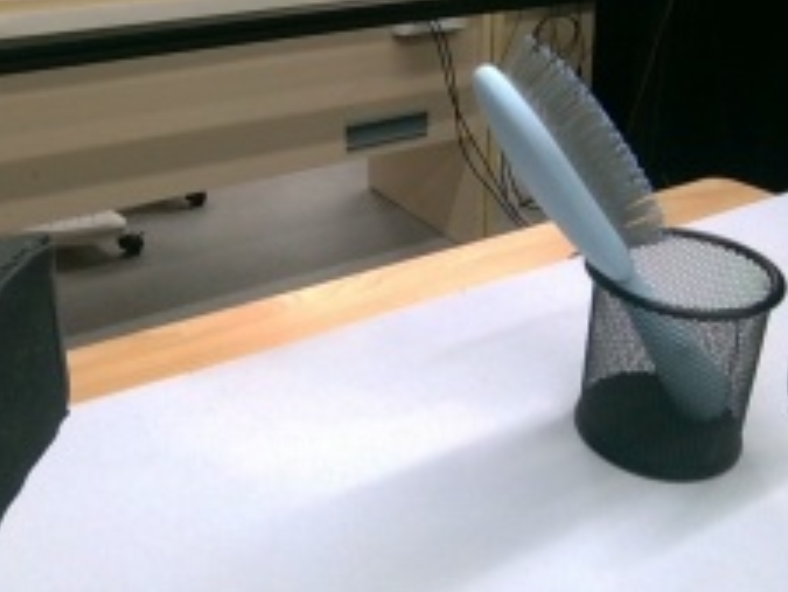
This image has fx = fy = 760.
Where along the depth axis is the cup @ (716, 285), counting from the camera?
approx. 38.6 centimetres
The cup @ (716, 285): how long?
approx. 12.5 centimetres
